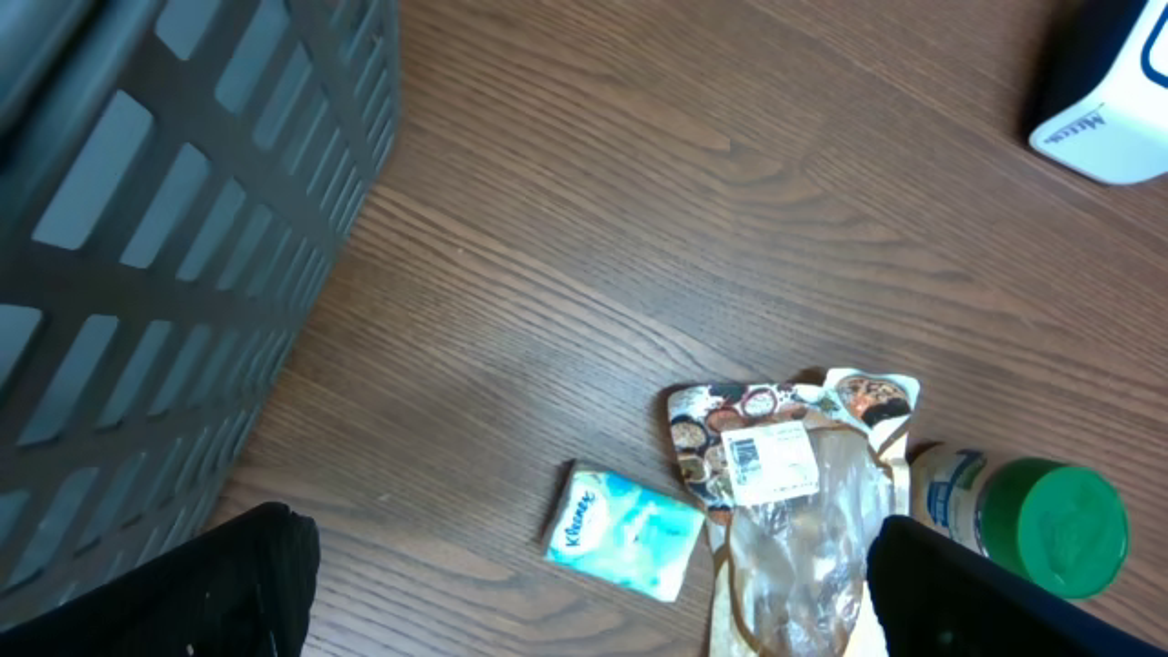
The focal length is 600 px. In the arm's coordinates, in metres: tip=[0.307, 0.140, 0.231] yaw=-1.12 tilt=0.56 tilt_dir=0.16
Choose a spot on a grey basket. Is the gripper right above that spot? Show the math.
Grey basket: at (201, 117)
Where the gripper would land: (506, 425)
Gap right in the picture ≈ -0.077 m
Gap up in the picture ≈ 0.080 m
Picture right, in the arm's axes = (cos(yaw), sin(yaw)) = (cos(-1.12), sin(-1.12)) = (0.436, -0.900)
Picture up, in the arm's axes = (-sin(yaw), cos(yaw)) = (0.900, 0.436)
Move = gap right · picture right + gap up · picture up = -0.077 · (0.436, -0.900) + 0.080 · (0.900, 0.436) = (0.038, 0.104) m
Goal = tip + move = (0.307, 0.140) + (0.038, 0.104) = (0.345, 0.244) m
Distance to move = √(0.038² + 0.104²) = 0.111 m
Lined up (within 0.02 m)? 0.111 ≥ 0.02, so no
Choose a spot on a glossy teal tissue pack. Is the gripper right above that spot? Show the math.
Glossy teal tissue pack: at (623, 530)
Where the gripper would land: (506, 425)
Gap right in the picture ≈ 0.060 m
Gap up in the picture ≈ -0.053 m
Picture right, in the arm's axes = (cos(yaw), sin(yaw)) = (cos(-1.12), sin(-1.12)) = (0.436, -0.900)
Picture up, in the arm's axes = (-sin(yaw), cos(yaw)) = (0.900, 0.436)
Move = gap right · picture right + gap up · picture up = 0.060 · (0.436, -0.900) + (-0.053) · (0.900, 0.436) = (-0.022, -0.077) m
Goal = tip + move = (0.307, 0.140) + (-0.022, -0.077) = (0.285, 0.063) m
Distance to move = √((-0.022)² + (-0.077)²) = 0.080 m
Lined up (within 0.02 m)? 0.080 ≥ 0.02, so no
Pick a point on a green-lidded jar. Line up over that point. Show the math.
Green-lidded jar: at (1032, 510)
Where the gripper would land: (506, 425)
Gap right in the picture ≈ 0.252 m
Gap up in the picture ≈ -0.037 m
Picture right, in the arm's axes = (cos(yaw), sin(yaw)) = (cos(-1.12), sin(-1.12)) = (0.436, -0.900)
Picture up, in the arm's axes = (-sin(yaw), cos(yaw)) = (0.900, 0.436)
Move = gap right · picture right + gap up · picture up = 0.252 · (0.436, -0.900) + (-0.037) · (0.900, 0.436) = (0.077, -0.243) m
Goal = tip + move = (0.307, 0.140) + (0.077, -0.243) = (0.384, -0.103) m
Distance to move = √(0.077² + (-0.243)²) = 0.255 m
Already lined up (within 0.02 m)? 0.255 ≥ 0.02, so no
